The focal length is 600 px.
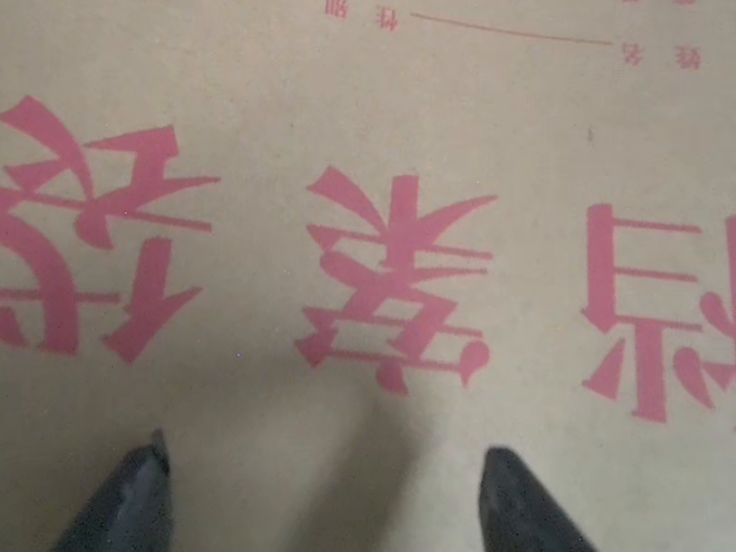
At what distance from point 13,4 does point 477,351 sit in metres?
0.099

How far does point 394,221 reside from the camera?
11.1 cm

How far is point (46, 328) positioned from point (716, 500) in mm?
119

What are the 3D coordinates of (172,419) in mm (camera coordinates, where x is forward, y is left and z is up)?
(95, 30, -19)

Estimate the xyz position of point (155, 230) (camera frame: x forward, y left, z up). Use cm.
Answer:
(9.8, 3.6, 0.7)

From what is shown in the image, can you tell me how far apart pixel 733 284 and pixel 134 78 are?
124 mm

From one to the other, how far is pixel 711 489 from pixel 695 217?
0.048 metres

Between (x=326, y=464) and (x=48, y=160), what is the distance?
64mm

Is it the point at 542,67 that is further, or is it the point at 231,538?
the point at 542,67

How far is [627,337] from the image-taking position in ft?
0.400

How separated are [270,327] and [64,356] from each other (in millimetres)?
31

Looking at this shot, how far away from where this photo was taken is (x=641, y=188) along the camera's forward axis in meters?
0.127

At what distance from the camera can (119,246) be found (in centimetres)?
9.6

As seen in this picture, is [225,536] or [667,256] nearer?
[225,536]

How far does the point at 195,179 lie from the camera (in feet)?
0.332

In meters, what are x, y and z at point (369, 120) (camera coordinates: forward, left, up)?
(0.111, 0.000, 0.028)

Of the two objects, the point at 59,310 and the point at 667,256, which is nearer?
the point at 59,310

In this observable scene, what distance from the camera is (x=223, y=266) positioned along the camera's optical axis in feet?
0.331

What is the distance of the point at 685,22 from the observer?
137 millimetres

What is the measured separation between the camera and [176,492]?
0.095m

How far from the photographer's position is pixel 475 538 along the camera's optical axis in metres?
0.108
